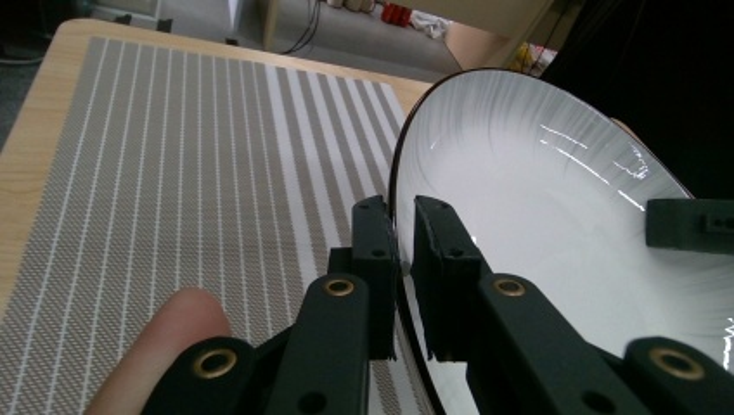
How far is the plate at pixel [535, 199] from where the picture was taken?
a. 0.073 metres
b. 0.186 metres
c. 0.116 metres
b. 0.186 metres
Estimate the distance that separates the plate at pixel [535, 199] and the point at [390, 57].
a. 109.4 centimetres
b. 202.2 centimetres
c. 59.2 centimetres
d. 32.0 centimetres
b. 202.2 centimetres
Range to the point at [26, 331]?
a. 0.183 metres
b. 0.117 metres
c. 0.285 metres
a. 0.183 metres
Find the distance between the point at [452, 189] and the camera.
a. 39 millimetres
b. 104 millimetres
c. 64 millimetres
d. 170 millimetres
d. 170 millimetres
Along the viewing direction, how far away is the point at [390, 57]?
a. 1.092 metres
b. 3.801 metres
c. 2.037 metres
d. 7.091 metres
c. 2.037 metres
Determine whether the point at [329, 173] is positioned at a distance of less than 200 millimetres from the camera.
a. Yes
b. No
b. No
